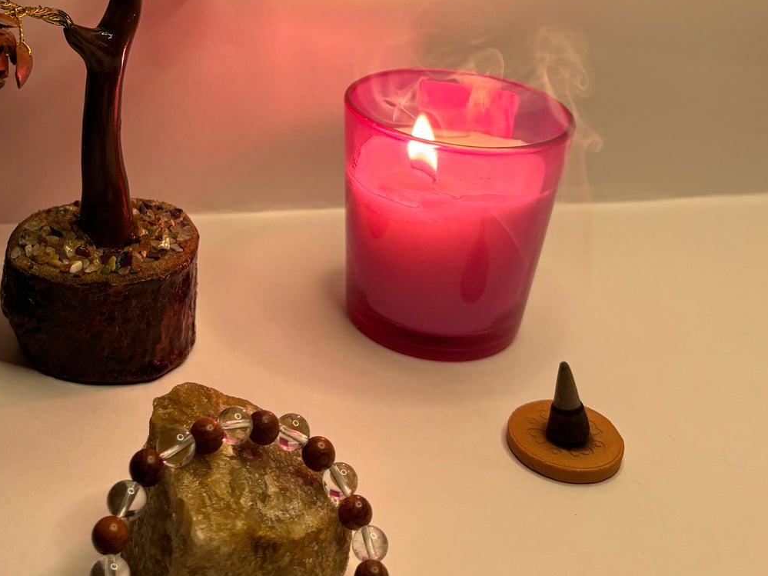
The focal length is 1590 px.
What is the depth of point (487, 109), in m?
0.474
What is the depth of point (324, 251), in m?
0.498
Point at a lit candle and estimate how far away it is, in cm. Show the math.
Pixel: (447, 208)
Edge pixels: (429, 355), (461, 74)
Apparent size = sqrt((461 - 429)**2 + (355 - 74)**2) = 283 px
True size ~ 7.8 cm
Distance from the camera = focal length * true size / apparent size = 1590 * 7.8 / 283 = 43.8 cm
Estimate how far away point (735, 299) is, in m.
0.476
